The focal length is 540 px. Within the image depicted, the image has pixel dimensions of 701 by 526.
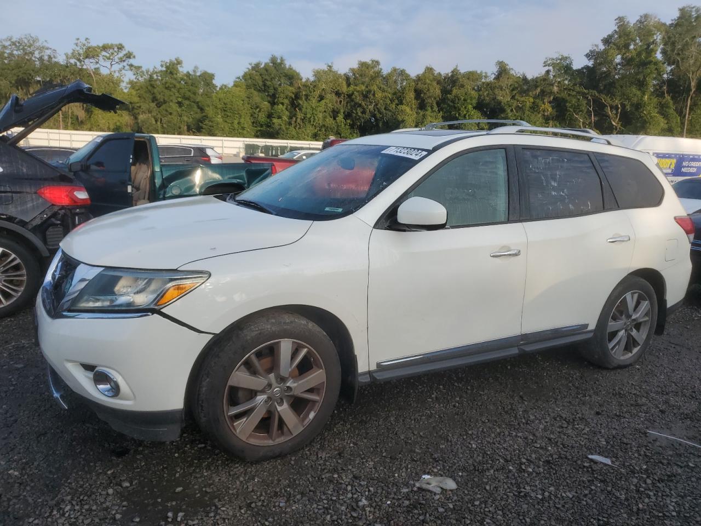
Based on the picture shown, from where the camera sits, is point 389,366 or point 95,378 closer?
point 95,378

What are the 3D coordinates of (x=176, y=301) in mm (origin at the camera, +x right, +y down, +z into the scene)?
(-782, 173, 2408)

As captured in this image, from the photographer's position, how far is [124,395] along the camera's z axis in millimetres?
2436

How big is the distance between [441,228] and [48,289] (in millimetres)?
2144

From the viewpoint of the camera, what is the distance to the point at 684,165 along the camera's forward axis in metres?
19.2

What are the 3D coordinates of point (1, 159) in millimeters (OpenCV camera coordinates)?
(-3205, -948, 4934)

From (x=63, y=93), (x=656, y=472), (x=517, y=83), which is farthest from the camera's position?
(x=517, y=83)

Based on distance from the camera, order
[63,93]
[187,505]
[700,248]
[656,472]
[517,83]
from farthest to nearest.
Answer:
[517,83] > [700,248] > [63,93] > [656,472] > [187,505]

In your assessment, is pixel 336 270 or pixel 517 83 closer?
pixel 336 270

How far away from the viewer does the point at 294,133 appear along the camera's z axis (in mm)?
49250

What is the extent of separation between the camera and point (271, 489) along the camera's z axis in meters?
2.58

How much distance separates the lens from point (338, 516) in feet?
7.90

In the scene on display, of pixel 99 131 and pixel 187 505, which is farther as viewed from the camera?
pixel 99 131

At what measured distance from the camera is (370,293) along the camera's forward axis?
9.36ft

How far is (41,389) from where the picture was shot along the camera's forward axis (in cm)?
350

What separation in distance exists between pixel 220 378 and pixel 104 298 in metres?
0.64

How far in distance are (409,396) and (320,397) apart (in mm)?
983

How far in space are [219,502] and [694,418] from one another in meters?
3.07

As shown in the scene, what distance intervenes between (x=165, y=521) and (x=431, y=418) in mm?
1671

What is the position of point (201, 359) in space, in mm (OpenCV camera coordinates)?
(-703, 456, 2533)

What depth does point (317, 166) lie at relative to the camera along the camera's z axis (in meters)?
3.79

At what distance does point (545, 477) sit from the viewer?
2779 millimetres

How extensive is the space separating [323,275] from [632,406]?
245 centimetres
